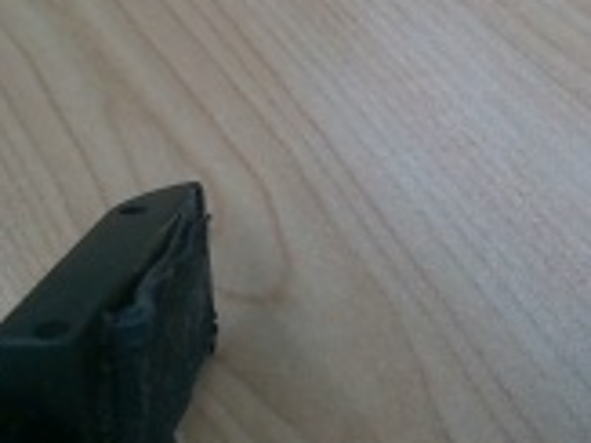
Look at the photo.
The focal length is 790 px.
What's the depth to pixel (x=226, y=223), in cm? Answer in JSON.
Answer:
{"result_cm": 11.7}
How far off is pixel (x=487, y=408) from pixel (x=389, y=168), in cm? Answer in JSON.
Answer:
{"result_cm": 3.8}
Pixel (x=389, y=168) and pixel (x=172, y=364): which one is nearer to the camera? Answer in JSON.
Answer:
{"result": "pixel (x=172, y=364)"}
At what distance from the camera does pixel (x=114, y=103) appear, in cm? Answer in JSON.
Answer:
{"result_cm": 12.9}
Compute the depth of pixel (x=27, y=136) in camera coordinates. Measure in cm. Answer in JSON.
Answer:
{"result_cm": 12.8}
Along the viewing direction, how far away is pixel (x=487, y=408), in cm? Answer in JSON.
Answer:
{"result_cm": 10.1}
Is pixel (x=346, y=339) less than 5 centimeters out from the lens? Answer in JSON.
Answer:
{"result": false}
